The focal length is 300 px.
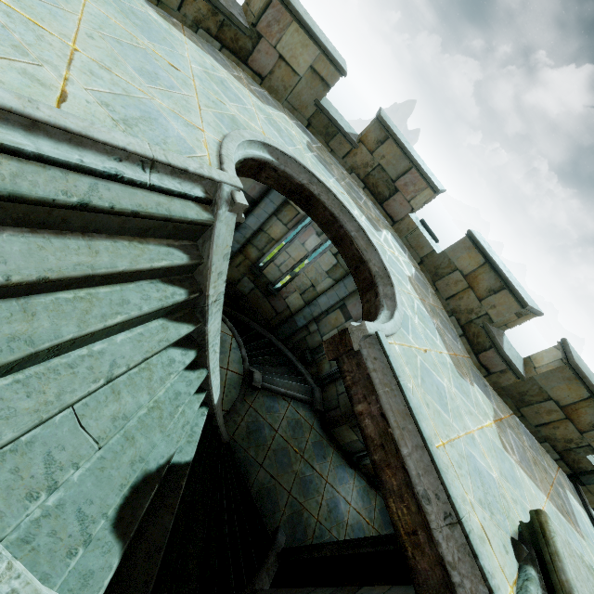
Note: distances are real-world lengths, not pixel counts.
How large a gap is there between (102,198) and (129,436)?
2.02 m

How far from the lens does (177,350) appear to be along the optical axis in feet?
10.3

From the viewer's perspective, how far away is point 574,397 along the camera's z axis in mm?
5738

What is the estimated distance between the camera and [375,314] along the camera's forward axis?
4.86m

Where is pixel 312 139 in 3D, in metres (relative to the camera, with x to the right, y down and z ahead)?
(0.37, -3.81, 7.20)

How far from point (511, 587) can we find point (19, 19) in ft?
20.7

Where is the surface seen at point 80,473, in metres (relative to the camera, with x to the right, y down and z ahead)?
(-1.67, 1.37, 2.29)

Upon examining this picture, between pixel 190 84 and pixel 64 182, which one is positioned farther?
pixel 190 84

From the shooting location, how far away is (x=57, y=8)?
2699 mm

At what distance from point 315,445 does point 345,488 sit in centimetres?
138

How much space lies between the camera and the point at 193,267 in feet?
9.77

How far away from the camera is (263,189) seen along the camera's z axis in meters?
8.56

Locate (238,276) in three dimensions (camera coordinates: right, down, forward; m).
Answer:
(-2.12, -0.75, 10.66)

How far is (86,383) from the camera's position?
85.7 inches

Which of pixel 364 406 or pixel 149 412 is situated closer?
pixel 149 412

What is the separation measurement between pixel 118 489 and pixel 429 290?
683cm

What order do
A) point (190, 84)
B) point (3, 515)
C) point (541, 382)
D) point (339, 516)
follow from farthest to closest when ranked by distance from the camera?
point (339, 516) → point (541, 382) → point (190, 84) → point (3, 515)

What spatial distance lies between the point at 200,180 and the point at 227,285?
8.43 meters

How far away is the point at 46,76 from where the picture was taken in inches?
84.4

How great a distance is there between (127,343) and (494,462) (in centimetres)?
478

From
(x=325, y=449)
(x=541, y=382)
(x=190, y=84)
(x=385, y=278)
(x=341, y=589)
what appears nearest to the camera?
(x=341, y=589)

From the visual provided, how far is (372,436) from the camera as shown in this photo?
3.23 m

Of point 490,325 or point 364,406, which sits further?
point 490,325
